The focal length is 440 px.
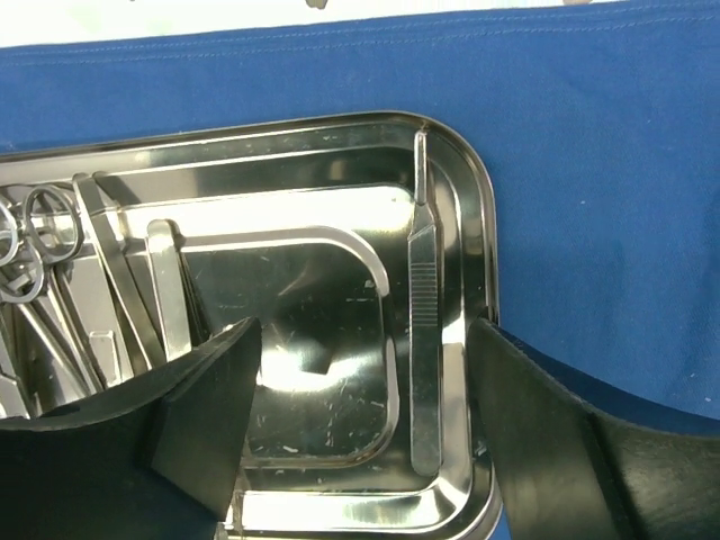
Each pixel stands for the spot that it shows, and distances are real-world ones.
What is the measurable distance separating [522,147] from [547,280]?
4.4 cm

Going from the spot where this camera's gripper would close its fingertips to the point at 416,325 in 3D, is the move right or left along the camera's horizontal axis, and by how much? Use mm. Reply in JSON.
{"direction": "right", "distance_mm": 18}

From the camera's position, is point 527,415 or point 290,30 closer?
point 527,415

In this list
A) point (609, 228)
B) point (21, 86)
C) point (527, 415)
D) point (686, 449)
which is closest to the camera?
point (686, 449)

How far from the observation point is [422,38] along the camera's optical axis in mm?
141

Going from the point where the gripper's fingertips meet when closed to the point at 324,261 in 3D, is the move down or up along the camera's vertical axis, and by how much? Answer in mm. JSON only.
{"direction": "up", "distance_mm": 23}

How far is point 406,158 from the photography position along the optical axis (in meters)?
0.146

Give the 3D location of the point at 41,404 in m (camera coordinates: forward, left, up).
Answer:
(0.185, 0.139, -0.054)

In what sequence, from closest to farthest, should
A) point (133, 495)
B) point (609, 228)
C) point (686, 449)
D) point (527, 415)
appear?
point (686, 449) < point (133, 495) < point (527, 415) < point (609, 228)

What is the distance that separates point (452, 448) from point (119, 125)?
170mm

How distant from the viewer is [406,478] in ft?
0.551

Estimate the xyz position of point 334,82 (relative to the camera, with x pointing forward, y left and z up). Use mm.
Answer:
(147, 11, 65)

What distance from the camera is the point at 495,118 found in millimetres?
142

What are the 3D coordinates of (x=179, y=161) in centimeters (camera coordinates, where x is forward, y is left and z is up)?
(15.7, 6.8, 4.1)

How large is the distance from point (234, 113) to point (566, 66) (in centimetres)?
11.0

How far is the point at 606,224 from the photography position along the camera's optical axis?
142mm

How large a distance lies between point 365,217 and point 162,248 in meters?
0.076

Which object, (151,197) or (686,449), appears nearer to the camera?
(686,449)

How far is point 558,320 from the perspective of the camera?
0.150m

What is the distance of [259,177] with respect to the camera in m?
0.155

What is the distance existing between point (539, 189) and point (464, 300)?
44 millimetres

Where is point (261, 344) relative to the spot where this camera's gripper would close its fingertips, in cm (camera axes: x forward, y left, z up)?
(0.4, 3.6, -0.6)

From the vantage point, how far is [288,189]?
6.06 inches

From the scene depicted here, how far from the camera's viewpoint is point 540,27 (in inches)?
5.36

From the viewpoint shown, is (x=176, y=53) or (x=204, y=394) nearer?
(x=204, y=394)

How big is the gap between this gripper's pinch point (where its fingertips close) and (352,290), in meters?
0.016
